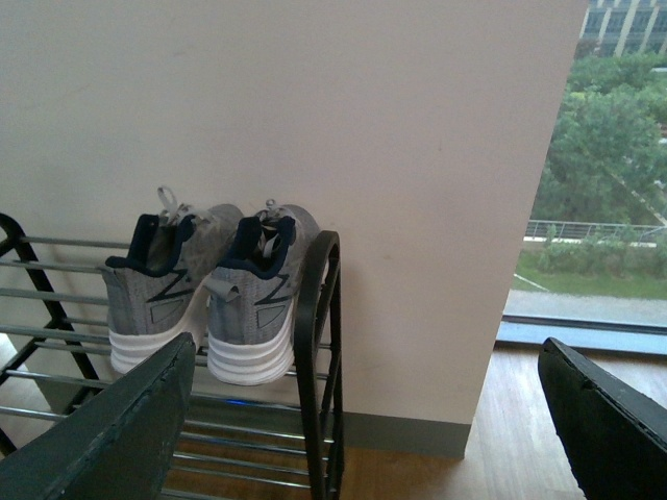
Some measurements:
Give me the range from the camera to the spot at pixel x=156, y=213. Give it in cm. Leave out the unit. 57.7
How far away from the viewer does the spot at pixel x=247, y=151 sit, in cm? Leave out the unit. 51.1
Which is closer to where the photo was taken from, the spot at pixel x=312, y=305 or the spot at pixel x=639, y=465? spot at pixel x=639, y=465
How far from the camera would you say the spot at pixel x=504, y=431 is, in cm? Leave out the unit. 93.4
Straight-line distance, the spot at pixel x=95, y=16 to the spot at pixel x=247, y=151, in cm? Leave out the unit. 21.6
